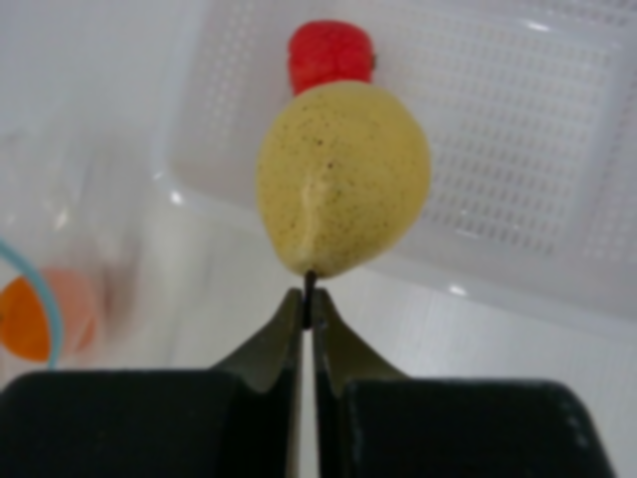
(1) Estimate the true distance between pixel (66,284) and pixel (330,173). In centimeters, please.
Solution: 34.0 cm
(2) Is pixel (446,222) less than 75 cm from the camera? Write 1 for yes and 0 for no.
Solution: 1
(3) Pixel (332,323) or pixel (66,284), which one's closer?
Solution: Pixel (332,323)
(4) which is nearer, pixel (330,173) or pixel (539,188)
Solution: Pixel (330,173)
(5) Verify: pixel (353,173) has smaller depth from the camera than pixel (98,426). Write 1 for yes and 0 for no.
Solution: 0
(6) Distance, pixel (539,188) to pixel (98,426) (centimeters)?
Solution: 35.3 cm
